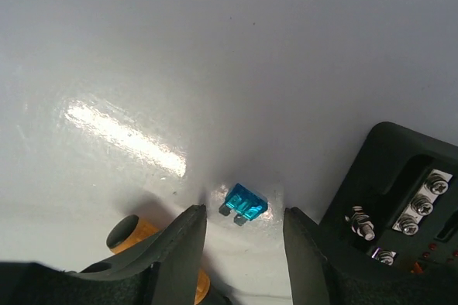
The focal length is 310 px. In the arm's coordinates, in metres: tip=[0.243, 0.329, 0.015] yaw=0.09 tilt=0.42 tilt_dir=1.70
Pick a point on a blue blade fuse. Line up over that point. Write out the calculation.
Blue blade fuse: at (249, 204)
Where the gripper would land: (238, 212)
Gap right in the image ≈ 0.006 m
Gap up in the image ≈ 0.007 m
Image right, in the arm's axes = (cos(yaw), sin(yaw)) = (cos(0.09), sin(0.09)) = (0.996, 0.090)
Image up, in the arm's axes = (-sin(yaw), cos(yaw)) = (-0.090, 0.996)
Move = gap right * image right + gap up * image up = 0.006 * (0.996, 0.090) + 0.007 * (-0.090, 0.996) = (0.005, 0.008) m
Goal = tip + move = (0.243, 0.329) + (0.005, 0.008) = (0.248, 0.337) m
Distance to move = sqrt(0.005^2 + 0.008^2) = 0.009 m
Lined up to begin with (within 0.02 m)? 0.009 < 0.02, so yes
